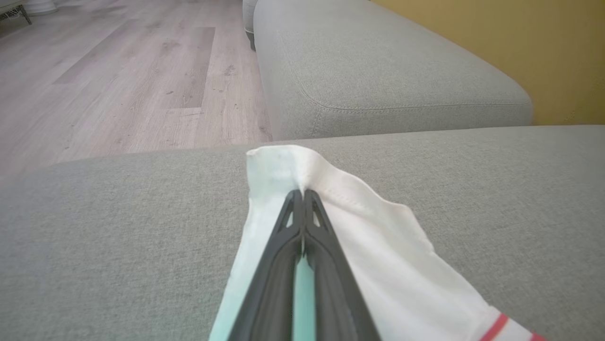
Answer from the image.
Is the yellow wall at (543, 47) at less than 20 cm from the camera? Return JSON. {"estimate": false}
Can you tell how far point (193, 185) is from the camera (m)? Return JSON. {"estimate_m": 0.201}
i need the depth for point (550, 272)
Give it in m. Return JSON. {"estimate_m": 0.150}
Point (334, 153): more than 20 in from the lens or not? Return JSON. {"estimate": false}
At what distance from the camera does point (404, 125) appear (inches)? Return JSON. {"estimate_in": 16.2}
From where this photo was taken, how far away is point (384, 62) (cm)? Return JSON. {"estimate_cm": 46.2}
